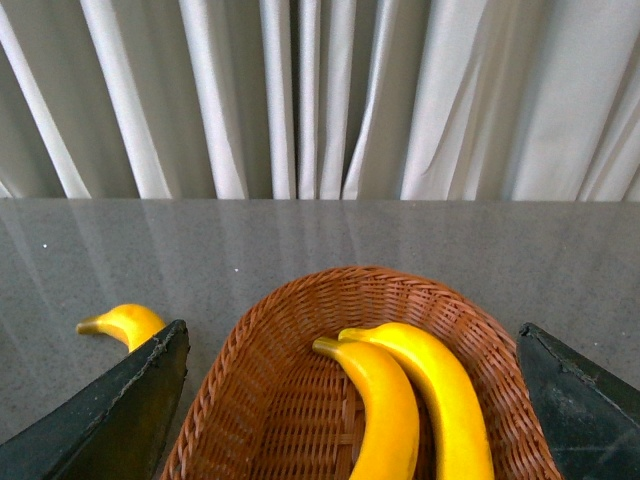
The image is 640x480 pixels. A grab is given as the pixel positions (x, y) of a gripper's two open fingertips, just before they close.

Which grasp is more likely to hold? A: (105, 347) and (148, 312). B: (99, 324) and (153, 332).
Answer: A

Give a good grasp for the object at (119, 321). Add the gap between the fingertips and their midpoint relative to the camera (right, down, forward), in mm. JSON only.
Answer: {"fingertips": [[91, 352], [163, 309]], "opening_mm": 80, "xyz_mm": [-197, 88, 410]}

